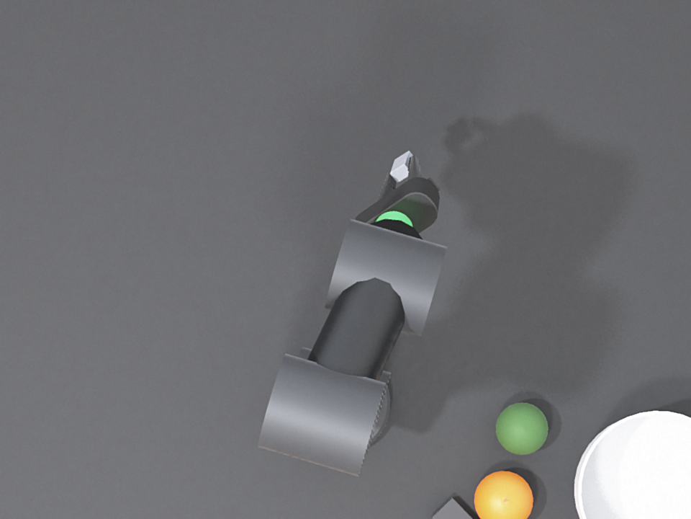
Looking at the ball at <522, 428> and the point at <368, 334>, the camera sits closer to the point at <368, 334>.
Comparing how far the point at <337, 401> and the block at <401, 167> are from the camera, the farther is the block at <401, 167>.
The depth of the point at <378, 441> is 332cm.
In this image, the depth of the point at <304, 501> is roughly 332cm.
From the lens, the point at <628, 509> is about 331cm away.
In camera coordinates, the point at <666, 491> has a depth of 331cm.
Looking through the camera, the point at <644, 81> is about 335cm away.
Straight-line distance, the ball at <522, 428> to the block at <401, 167>: 38cm.
